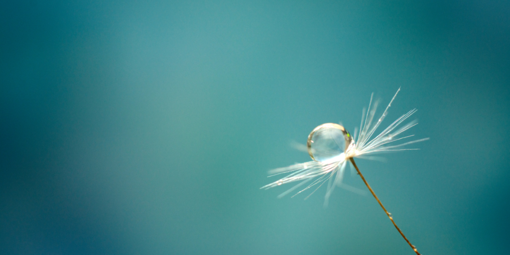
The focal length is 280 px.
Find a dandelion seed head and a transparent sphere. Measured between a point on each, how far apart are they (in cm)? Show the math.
Dandelion seed head: pixel (343, 149), depth ≈ 1.9 cm
Transparent sphere: pixel (327, 142), depth ≈ 1.9 cm
Offset across the image ≈ 0.1 cm
Depth offset = 1.9 - 1.9 = 0.0 cm
Straight-line distance = sqrt(offset across the image^2 + depth offset^2) = sqrt(0.1^2 + 0.0^2) = 0.1 cm
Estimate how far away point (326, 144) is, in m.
0.019
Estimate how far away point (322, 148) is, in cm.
1.9
